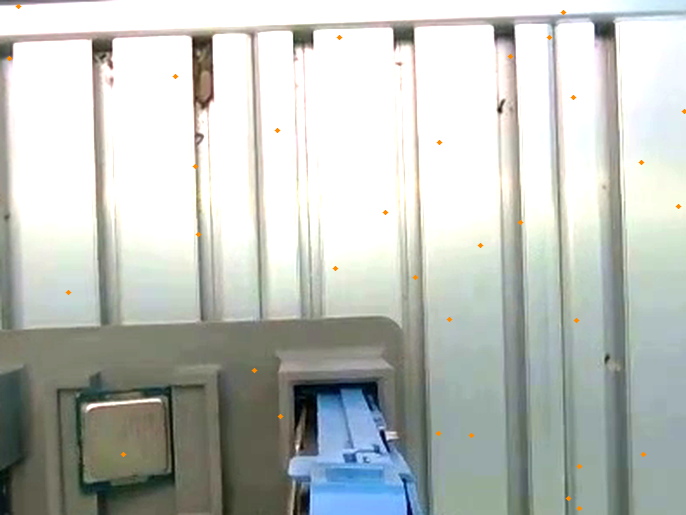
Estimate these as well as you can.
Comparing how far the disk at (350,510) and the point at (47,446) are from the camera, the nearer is the disk at (350,510).
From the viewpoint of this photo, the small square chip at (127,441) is 24.8 cm away.
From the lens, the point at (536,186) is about 27.9 cm away.
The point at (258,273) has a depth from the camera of 27.1 cm.
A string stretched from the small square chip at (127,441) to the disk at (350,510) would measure 15.2 cm.
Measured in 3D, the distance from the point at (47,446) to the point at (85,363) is 3.3 cm.
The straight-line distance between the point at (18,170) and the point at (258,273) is 10.5 cm.
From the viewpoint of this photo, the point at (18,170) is 26.8 cm away.
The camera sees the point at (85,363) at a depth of 25.7 cm.
